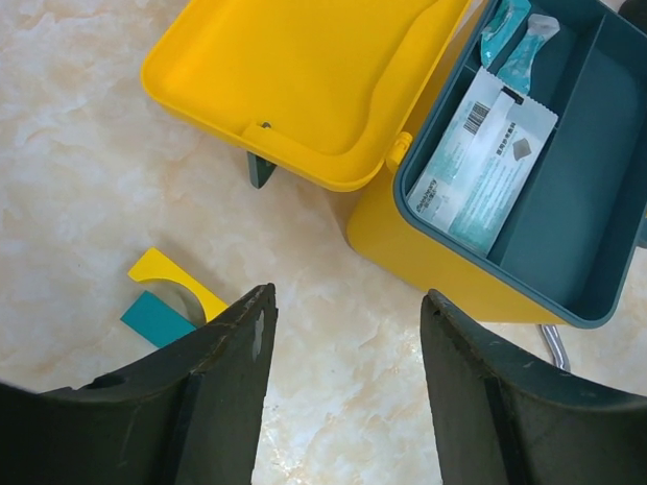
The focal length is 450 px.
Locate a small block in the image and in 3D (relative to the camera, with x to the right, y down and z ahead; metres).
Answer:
(157, 319), at (-0.110, 0.051, 0.305)

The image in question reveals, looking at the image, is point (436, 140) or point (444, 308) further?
point (436, 140)

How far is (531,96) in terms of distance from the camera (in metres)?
0.306

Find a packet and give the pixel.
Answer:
(484, 164)

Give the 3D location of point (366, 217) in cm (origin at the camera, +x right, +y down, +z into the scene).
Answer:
(2.9, -1.7, 30.0)

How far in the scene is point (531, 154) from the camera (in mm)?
272

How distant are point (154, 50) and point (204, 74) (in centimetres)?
3.1

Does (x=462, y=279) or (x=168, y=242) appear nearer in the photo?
(x=462, y=279)

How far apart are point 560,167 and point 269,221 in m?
0.214

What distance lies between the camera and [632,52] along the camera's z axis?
314 millimetres

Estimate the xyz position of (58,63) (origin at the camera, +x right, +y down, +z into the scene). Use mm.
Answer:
(-198, -134, 344)

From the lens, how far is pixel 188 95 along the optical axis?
11.17 inches

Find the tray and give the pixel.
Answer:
[583,169]

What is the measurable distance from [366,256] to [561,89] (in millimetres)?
184

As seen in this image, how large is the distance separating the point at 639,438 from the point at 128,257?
33.6 centimetres

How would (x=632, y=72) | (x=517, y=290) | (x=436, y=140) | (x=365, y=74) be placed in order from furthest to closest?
(x=632, y=72) > (x=365, y=74) > (x=436, y=140) > (x=517, y=290)

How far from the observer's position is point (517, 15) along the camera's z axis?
0.310 metres

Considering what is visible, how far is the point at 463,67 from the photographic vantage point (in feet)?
0.862

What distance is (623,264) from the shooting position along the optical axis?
0.877 ft

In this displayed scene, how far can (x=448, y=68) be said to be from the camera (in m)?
0.274
